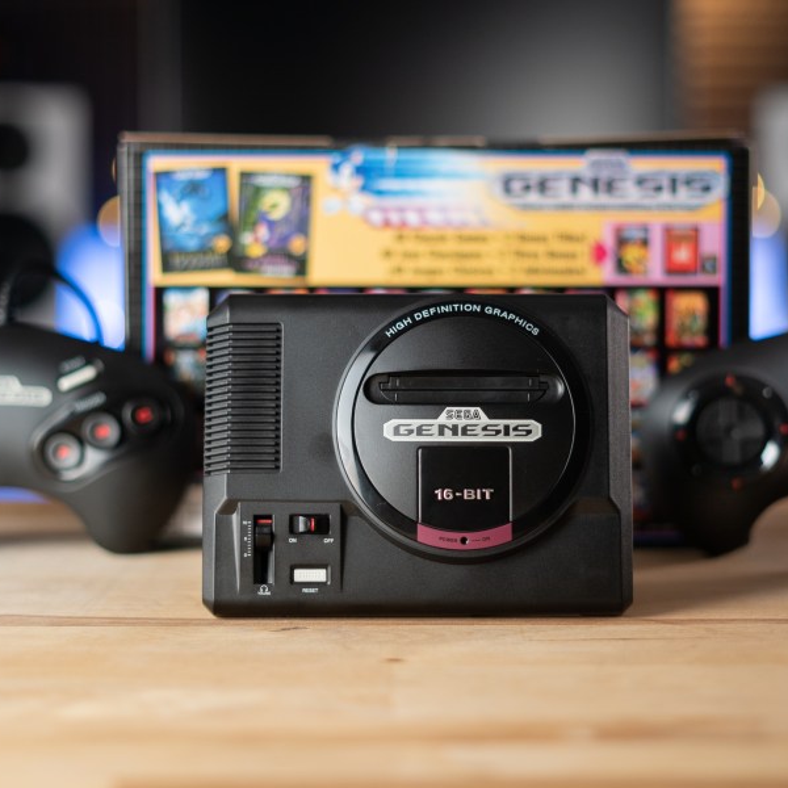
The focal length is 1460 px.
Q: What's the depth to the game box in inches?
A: 24.6 in
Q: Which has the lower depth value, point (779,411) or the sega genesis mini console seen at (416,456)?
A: the sega genesis mini console seen at (416,456)
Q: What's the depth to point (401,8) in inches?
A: 63.9 in
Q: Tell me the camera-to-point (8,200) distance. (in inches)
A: 77.4 in
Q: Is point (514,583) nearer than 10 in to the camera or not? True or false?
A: false
